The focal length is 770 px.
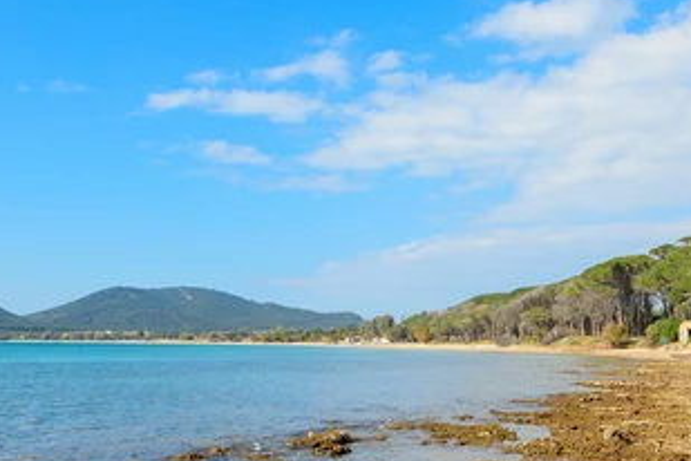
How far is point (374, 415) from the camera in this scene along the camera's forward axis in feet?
90.4

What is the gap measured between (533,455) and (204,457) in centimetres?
752

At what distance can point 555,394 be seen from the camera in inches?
1322

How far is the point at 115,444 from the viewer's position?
20.2 m

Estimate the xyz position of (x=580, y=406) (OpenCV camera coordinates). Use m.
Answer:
(8.63, 6.46, 27.53)

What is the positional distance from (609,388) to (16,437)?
1027 inches

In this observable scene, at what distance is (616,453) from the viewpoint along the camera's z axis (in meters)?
16.5

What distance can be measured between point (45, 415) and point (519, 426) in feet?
57.1

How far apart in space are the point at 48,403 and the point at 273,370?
3513 centimetres

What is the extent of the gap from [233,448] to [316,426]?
17.9ft

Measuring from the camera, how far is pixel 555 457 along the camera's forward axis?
54.0ft

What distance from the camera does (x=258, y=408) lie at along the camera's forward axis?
30.9 meters

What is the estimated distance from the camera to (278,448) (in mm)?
19142

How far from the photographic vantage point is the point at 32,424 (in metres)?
25.3

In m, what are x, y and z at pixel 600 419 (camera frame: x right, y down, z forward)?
(7.85, 5.83, 23.00)

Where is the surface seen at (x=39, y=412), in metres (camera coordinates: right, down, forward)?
(-11.74, 7.03, 29.33)

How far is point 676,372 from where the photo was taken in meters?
48.2
